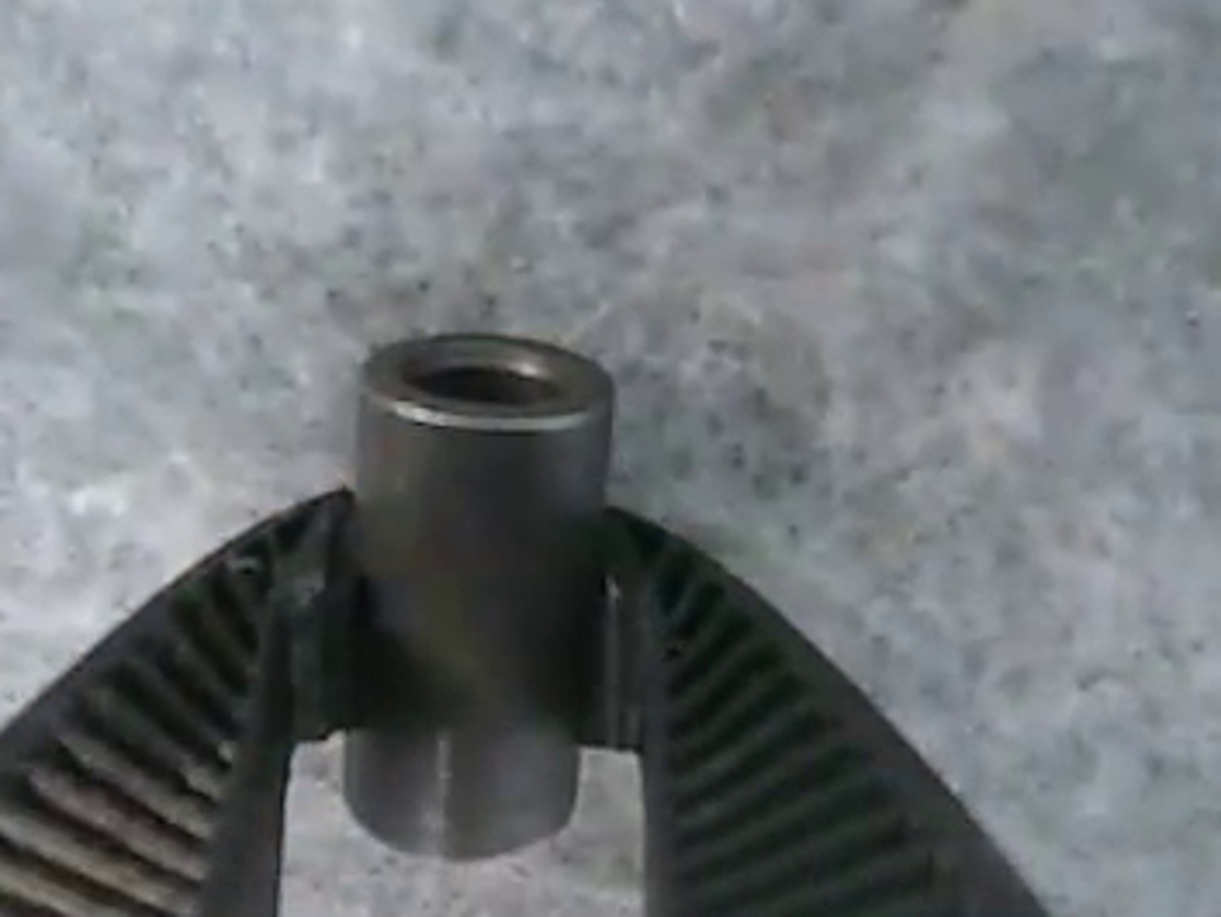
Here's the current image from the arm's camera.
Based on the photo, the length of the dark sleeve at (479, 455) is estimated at 3.9 cm.
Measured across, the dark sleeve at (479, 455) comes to 1.8 cm.
